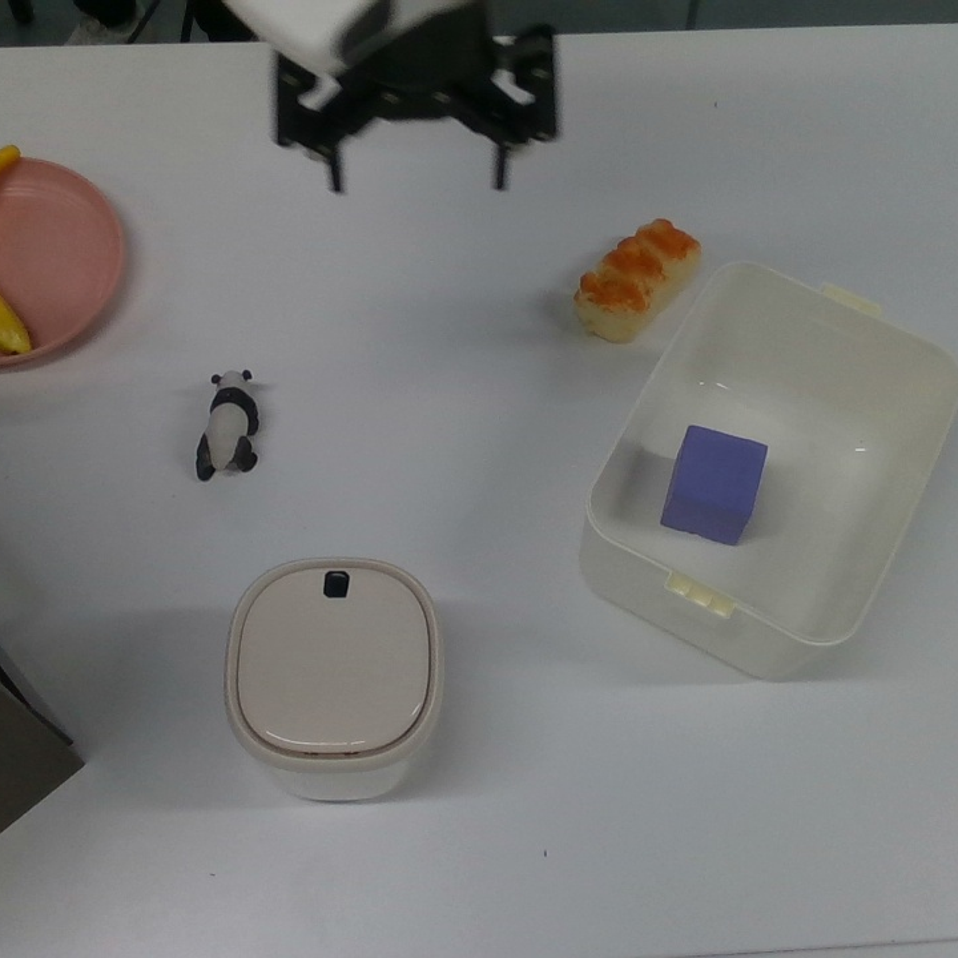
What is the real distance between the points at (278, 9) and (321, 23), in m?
0.019
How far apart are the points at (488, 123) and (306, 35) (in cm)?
16.0
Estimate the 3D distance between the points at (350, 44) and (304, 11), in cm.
2.4
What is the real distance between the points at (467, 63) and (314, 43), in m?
0.108
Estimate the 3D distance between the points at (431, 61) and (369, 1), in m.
0.071
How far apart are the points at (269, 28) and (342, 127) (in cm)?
13.3
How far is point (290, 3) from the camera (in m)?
0.476
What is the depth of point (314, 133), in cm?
63.5
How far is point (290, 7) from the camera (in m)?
0.476
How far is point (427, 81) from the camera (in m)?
0.558
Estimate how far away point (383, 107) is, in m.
0.597
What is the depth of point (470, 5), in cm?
53.0
